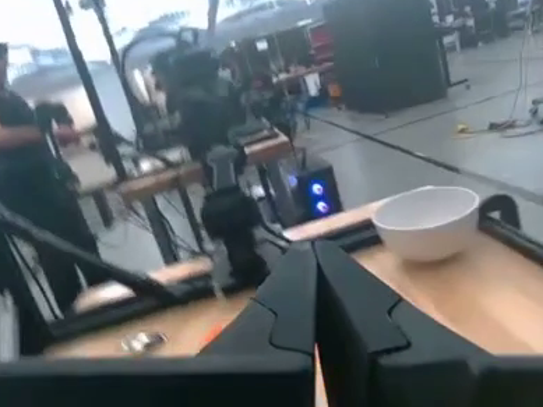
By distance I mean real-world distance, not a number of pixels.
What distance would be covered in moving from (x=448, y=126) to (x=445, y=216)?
4708 mm

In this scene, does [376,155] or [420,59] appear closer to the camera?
[376,155]

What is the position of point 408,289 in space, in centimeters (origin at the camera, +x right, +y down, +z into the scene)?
(18.3, 11.4, 60.6)

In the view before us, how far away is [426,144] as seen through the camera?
465.6 cm

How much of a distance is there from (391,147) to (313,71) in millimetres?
1303

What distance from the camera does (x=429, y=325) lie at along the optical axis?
2.65 inches

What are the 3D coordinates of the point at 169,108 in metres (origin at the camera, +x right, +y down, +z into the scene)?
(-0.129, -0.121, 0.569)

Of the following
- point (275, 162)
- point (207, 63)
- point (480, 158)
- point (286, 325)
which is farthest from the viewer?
point (480, 158)

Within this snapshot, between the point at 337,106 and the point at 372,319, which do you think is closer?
the point at 372,319

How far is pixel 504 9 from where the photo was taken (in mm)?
4795

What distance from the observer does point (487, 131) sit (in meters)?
4.482

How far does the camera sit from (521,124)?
4.321 metres

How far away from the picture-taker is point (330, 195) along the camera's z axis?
9.799 ft

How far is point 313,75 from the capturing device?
17.308 feet

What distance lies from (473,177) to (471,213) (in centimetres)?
311.6

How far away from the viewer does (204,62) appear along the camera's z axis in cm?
58.9

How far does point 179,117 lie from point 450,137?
460.9 cm
